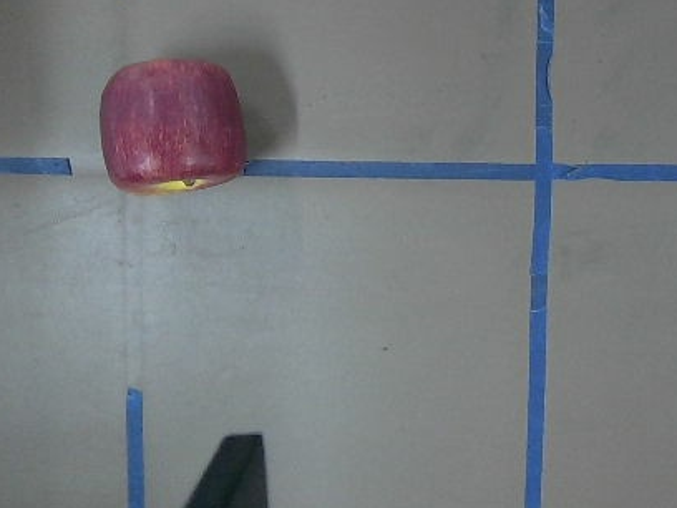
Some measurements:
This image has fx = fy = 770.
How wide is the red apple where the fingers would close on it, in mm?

About 71 millimeters

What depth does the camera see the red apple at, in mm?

About 403 millimeters

